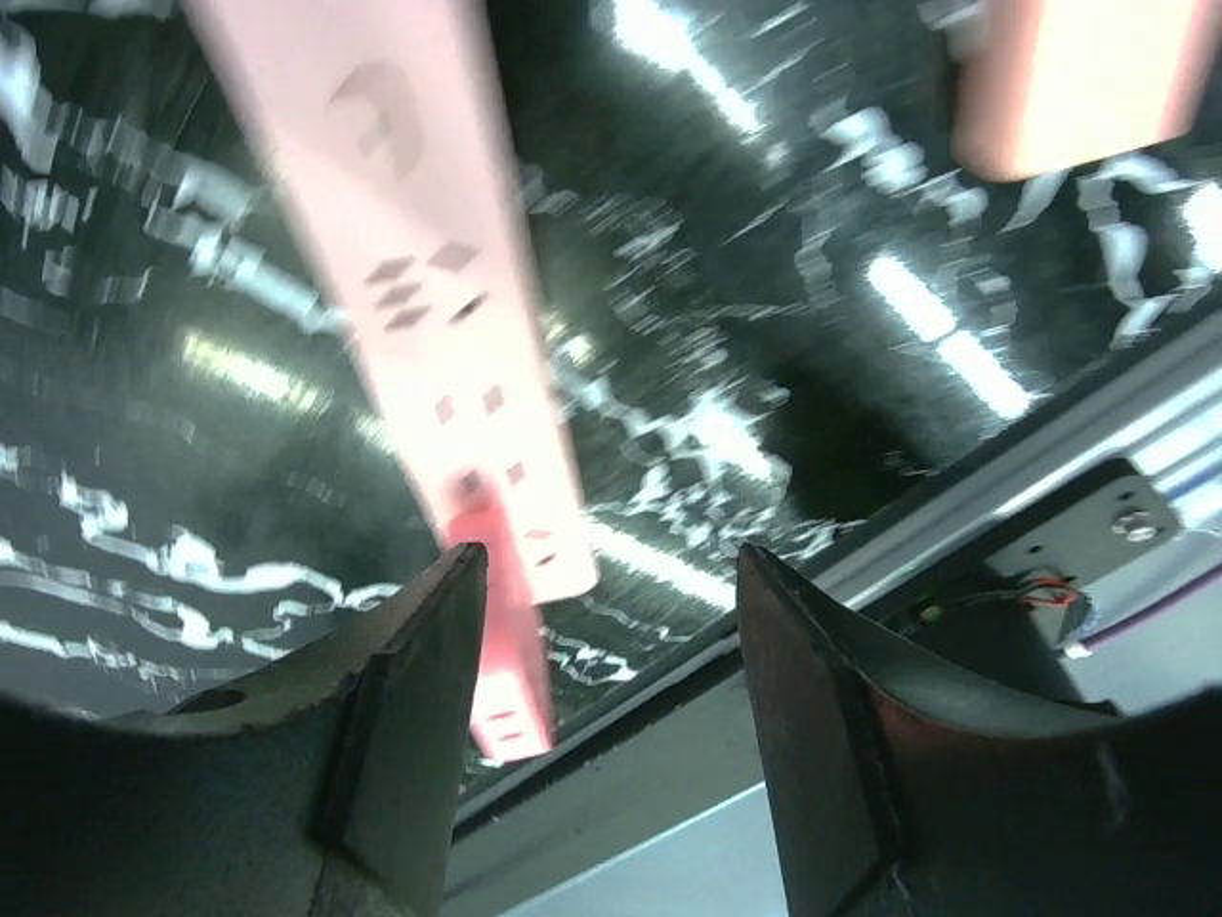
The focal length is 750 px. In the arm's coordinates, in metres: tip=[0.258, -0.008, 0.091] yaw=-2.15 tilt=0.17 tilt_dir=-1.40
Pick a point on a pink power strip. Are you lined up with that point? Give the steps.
Pink power strip: pixel (367, 100)
Going straight down, the gripper lands at: (572, 322)
Offset right in the image ~ -0.038 m
Offset up in the image ~ 0.072 m
Image right, in the arm's axes = (cos(yaw), sin(yaw)) = (cos(-2.15), sin(-2.15)) = (-0.547, -0.837)
Image up, in the arm's axes = (-sin(yaw), cos(yaw)) = (0.837, -0.547)
Move = offset right * image right + offset up * image up = -0.038 * (-0.547, -0.837) + 0.072 * (0.837, -0.547) = (0.081, -0.008) m
Goal = tip + move = (0.258, -0.008) + (0.081, -0.008) = (0.339, -0.016) m
Length of the move = sqrt(0.081**2 + (-0.008)**2) = 0.081 m
Lined up (within 0.02 m)? 0.081 >= 0.02, so no
